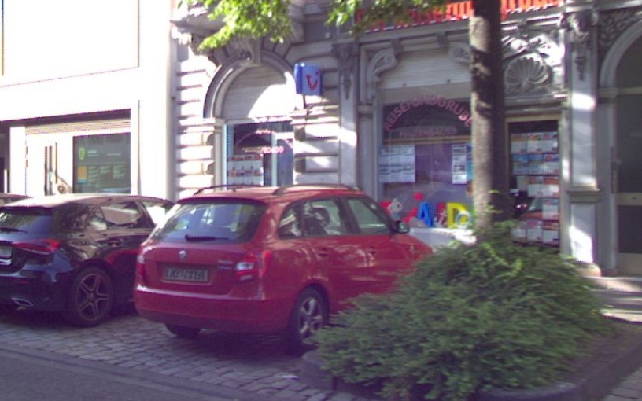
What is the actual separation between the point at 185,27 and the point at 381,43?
3.65 metres

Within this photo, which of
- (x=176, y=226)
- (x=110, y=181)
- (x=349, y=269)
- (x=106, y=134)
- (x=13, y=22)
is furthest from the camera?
(x=110, y=181)

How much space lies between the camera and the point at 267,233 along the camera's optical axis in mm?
6868

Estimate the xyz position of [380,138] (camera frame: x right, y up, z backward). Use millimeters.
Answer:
(962, 1032, -13944)

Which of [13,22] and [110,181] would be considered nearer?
[13,22]

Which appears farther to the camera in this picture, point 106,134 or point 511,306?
point 106,134

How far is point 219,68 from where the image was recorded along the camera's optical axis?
48.8ft

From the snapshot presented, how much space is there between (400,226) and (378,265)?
2.61ft

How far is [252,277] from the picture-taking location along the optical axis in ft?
21.7

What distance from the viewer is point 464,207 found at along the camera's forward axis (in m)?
13.4

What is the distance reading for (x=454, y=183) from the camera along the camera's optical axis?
13.6 meters

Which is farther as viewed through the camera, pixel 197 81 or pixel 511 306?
pixel 197 81

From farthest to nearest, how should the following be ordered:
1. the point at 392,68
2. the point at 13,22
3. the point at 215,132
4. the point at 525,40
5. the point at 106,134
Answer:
the point at 13,22, the point at 106,134, the point at 215,132, the point at 392,68, the point at 525,40

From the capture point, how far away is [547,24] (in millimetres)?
12160

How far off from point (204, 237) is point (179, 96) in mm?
8938

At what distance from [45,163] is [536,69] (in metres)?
10.8

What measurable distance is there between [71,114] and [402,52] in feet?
25.0

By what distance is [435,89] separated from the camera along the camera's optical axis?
43.8 feet

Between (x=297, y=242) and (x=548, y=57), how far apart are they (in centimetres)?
662

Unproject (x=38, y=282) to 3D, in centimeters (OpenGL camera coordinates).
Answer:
(-292, -84, -781)

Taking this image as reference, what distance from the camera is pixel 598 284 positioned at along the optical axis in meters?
6.78

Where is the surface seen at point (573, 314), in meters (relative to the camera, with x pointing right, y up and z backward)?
(1.84, -0.82, -6.46)

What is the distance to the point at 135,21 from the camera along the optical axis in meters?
15.7
